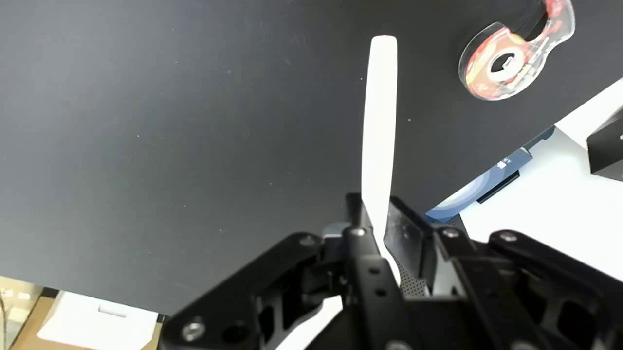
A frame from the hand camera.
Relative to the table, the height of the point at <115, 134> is 0.0 in.
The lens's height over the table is 11.5 in.
